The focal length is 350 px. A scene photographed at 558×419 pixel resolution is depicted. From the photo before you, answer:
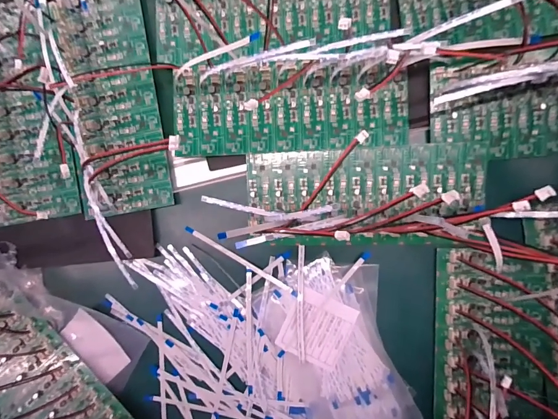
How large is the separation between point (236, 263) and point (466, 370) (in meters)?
0.214

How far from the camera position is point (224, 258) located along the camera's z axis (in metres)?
0.315

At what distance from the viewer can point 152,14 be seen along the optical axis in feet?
1.046

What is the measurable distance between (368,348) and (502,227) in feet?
0.508

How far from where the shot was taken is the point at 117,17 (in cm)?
32.1

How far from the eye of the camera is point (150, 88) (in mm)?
317

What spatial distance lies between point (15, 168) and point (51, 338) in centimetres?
16.3

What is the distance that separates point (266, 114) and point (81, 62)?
173mm

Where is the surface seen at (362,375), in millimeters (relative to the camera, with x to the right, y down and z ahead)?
(71, 143, 299)

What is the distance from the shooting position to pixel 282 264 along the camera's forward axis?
31.3 cm

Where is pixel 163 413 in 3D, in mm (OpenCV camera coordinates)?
(-109, 193, 315)

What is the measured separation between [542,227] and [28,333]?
0.456 m

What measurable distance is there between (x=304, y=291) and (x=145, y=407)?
18.7 cm

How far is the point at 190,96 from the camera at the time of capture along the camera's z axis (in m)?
0.314

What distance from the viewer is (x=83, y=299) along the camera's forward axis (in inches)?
13.09

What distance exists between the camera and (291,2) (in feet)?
1.029

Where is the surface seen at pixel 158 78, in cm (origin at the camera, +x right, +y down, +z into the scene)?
(-10.9, -11.6, 31.9)

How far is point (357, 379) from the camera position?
0.299 metres
